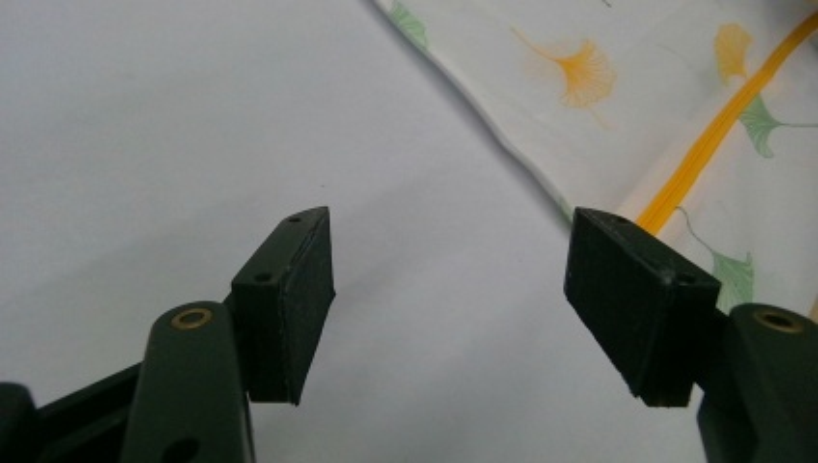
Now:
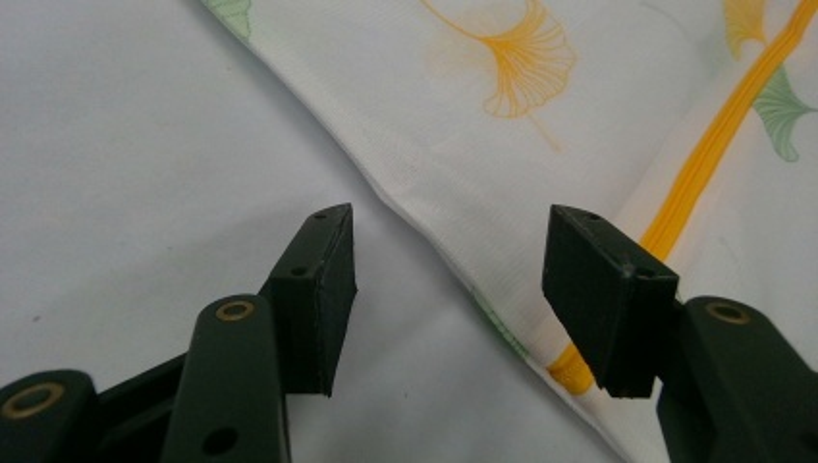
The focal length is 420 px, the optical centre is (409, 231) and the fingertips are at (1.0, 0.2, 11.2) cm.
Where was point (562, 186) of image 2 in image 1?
[611, 150]
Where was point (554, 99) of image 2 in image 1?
[603, 99]
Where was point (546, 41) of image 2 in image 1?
[596, 64]
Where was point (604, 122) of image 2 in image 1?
[636, 116]
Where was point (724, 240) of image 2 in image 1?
[718, 201]
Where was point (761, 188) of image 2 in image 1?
[746, 171]
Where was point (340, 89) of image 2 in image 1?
[475, 80]
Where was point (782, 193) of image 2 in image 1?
[761, 177]
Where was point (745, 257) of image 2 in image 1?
[734, 214]
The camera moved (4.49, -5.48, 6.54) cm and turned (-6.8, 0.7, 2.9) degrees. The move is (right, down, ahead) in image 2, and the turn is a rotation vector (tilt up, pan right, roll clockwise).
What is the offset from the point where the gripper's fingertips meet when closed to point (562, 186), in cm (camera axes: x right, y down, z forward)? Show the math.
Same point in image 1: (611, 150)
Lens distortion: small
Without the rotation = (611, 150) rotated by (6.8, -0.7, -2.9) degrees = (605, 87)
Shift in y = 87 − 186 = -99 px
Pixels from centre = 87 − 231 = -144 px
Depth = (focal length × move down − pixels from centre × move ahead) ÷ shift = (420 × (-5.48) − (-144) × 6.54) ÷ (-99) = (-2301.6 − (-941.76)) ÷ (-99) = -1359.84 ÷ (-99) = 13.7 cm
Right of the camera = (x − centre x) × depth ÷ focal length = (562 − 409) × 13.7 ÷ 420 = 5.0 cm
Down from the camera = (y − centre y) × depth ÷ focal length = (186 − 231) × 13.7 ÷ 420 = -1.5 cm
Offset = (right, down, depth) − fingertips = (5.0, -1.5, 13.7) − (1.0, 0.2, 11.2) = (4.0, -1.7, 2.5) cm
If I closed now, would that point be between the fingertips? no
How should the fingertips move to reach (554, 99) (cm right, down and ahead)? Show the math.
Same point in image 1: (603, 99)
Lens distortion: small
Without the rotation = (603, 99) rotated by (6.8, -0.7, -2.9) degrees = (597, 33)
Shift in y = 33 − 99 = -66 px
Pixels from centre = 33 − 231 = -198 px
Depth = (focal length × move down − pixels from centre × move ahead) ÷ shift = (420 × (-5.48) − (-198) × 6.54) ÷ (-66) = (-2301.6 − (-1294.92)) ÷ (-66) = -1006.68 ÷ (-66) = 15.3 cm
Right of the camera = (x − centre x) × depth ÷ focal length = (554 − 409) × 15.3 ÷ 420 = 5.3 cm
Down from the camera = (y − centre y) × depth ÷ focal length = (99 − 231) × 15.3 ÷ 420 = -4.8 cm
Offset = (right, down, depth) − fingertips = (5.3, -4.8, 15.3) − (1.0, 0.2, 11.2) = (4.3, -5.0, 4.1) cm
If I closed now, would that point be between the fingertips? no
